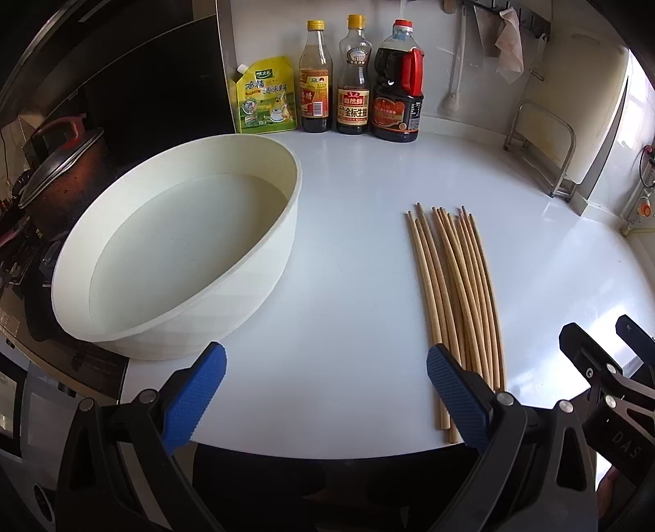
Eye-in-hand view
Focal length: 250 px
Along the camera's viewing axis, pixel (x=289, y=210) is 6.5 inches out.
A straight line from pixel (x=327, y=317) to pixel (x=364, y=120) would be 16.1 inches long.
The range from the camera to pixel (x=364, y=120) is 16.7 inches.
The scene depth at pixel (x=412, y=291) is 8.7 inches.
Pixel (x=156, y=129) appears at a camera distance of 15.4 inches.
The camera sees pixel (x=327, y=317) at a depth of 8.1 inches.
The scene depth at pixel (x=455, y=177) is 13.9 inches.
The distance from pixel (x=361, y=369) to pixel (x=455, y=177) is 13.5 inches.
